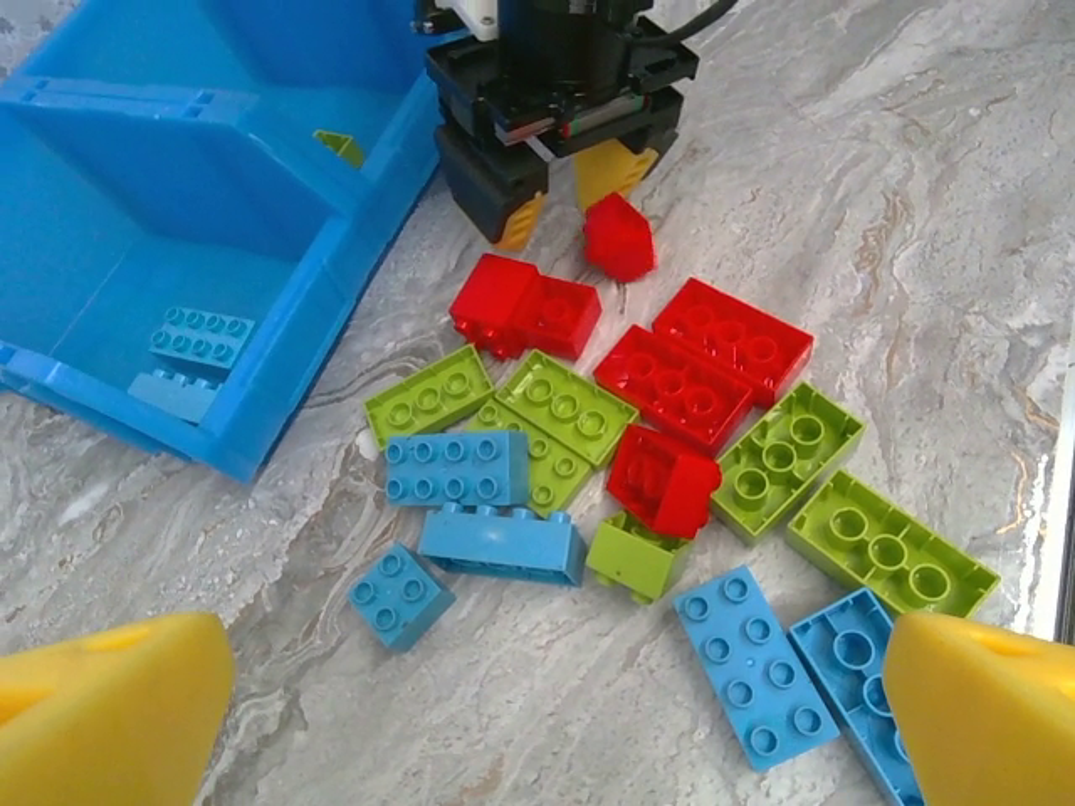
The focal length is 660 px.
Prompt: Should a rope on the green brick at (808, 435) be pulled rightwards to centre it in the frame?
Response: No

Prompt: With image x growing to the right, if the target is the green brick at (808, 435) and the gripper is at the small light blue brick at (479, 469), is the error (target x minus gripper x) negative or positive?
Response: Positive

